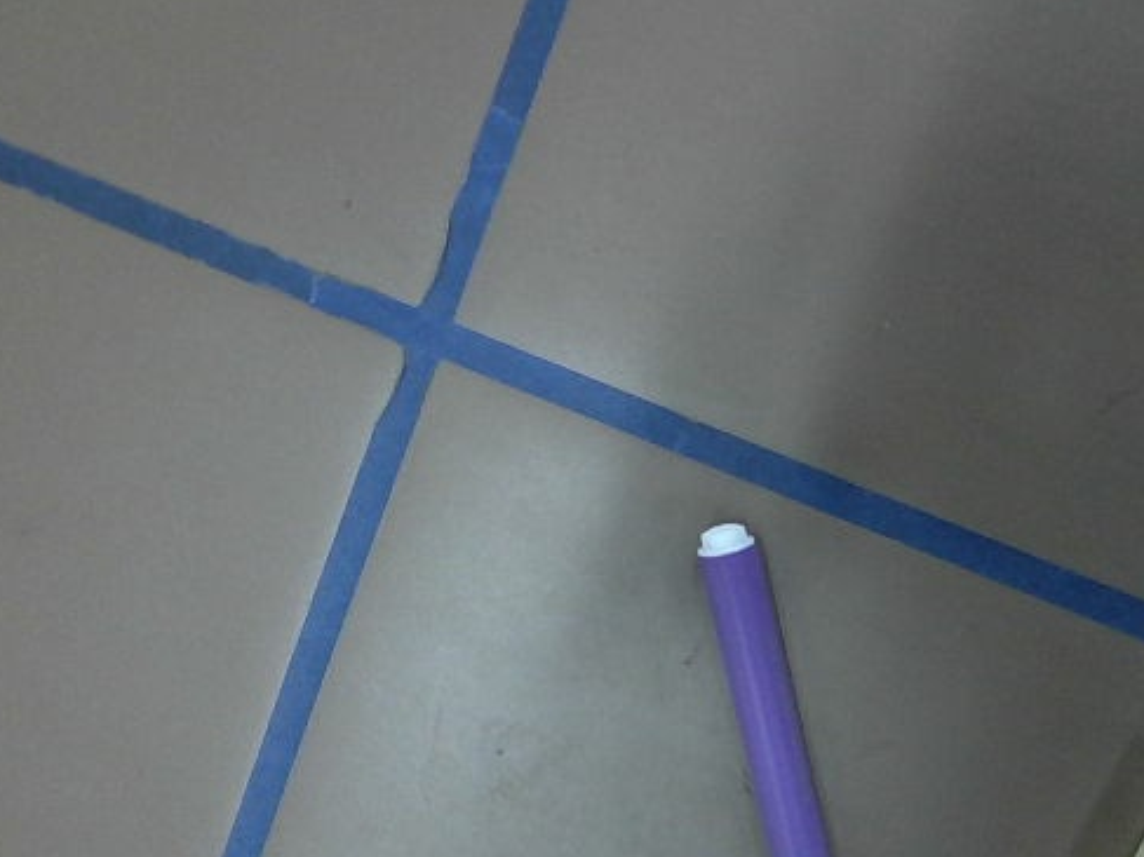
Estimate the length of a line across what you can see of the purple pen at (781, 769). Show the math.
Real size ~ 1.6 cm
Edge pixels: (750, 777), (810, 763)
Size in the image = sqrt((810 - 750)**2 + (777 - 763)**2) = 62 px
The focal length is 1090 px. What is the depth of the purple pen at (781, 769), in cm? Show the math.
Distance from the camera = focal length * real size / size in the image = 1090 * 1.6 / 62 = 28.1 cm
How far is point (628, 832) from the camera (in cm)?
29.0
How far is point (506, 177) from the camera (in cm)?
26.8
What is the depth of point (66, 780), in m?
0.292
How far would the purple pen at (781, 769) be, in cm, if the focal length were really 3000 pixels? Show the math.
Distance from the camera = focal length * real size / size in the image = 3000 * 1.6 / 62 = 77.4 cm
